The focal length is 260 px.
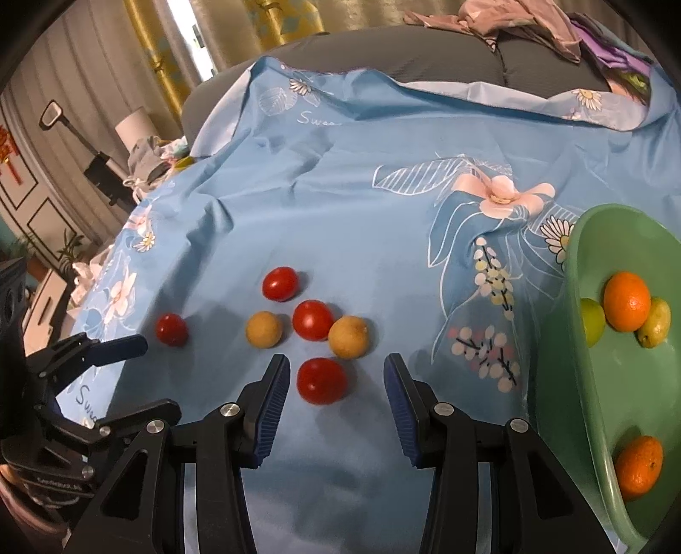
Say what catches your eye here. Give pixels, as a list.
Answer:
- green bowl (570, 340)
- green fruit (593, 321)

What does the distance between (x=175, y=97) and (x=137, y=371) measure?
3.807 feet

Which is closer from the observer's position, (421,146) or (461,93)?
(421,146)

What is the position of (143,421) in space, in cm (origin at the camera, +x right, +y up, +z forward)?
(-10.2, -6.7, 9.6)

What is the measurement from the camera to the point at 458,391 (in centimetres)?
12.2

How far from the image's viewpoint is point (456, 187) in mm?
195

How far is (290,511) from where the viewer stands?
107 millimetres

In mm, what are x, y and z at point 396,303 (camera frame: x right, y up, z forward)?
(40, -7, 180)

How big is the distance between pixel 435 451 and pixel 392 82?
505mm

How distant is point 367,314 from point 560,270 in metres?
0.163

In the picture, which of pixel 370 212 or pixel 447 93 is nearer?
pixel 370 212

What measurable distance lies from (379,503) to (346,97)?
0.526 m

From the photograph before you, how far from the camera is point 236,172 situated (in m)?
0.377

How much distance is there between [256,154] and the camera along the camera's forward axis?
404 millimetres

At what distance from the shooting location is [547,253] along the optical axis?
16.5 centimetres

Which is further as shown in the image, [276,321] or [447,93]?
[447,93]

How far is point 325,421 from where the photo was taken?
142 mm

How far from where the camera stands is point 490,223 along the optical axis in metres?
0.155
